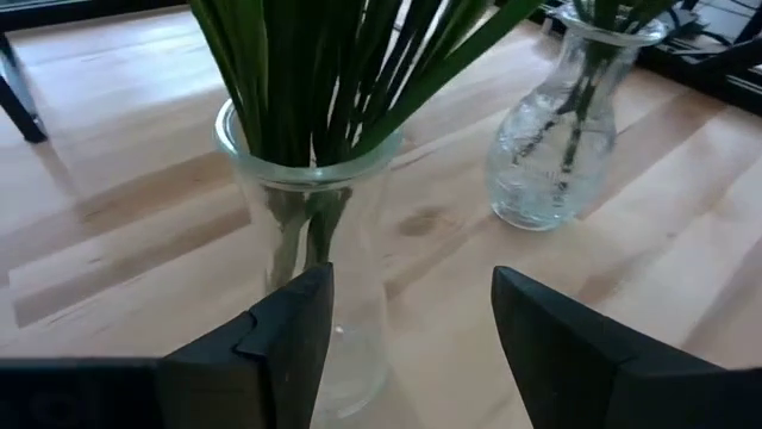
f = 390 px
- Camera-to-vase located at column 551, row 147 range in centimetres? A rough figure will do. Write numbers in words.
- twenty-three centimetres
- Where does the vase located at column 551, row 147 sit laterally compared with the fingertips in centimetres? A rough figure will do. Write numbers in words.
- right nine centimetres
